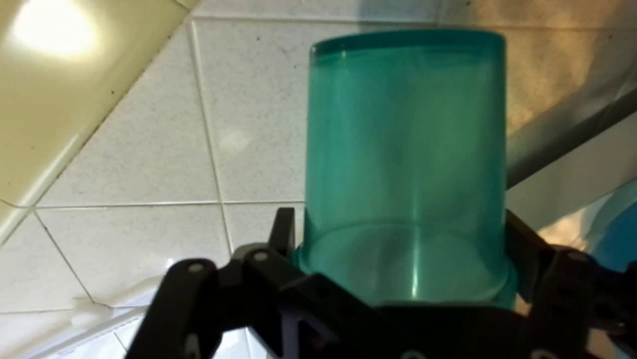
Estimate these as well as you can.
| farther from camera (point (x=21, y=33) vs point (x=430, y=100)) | point (x=21, y=33) |
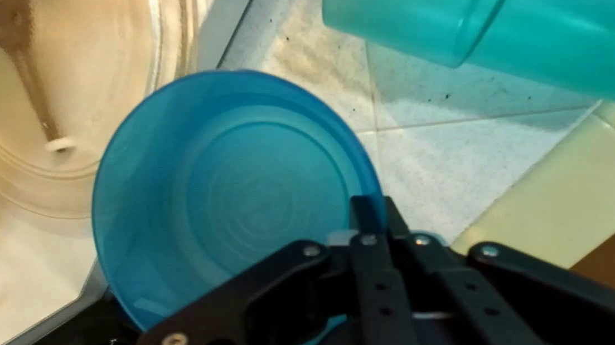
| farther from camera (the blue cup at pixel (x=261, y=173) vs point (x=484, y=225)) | point (x=484, y=225) |
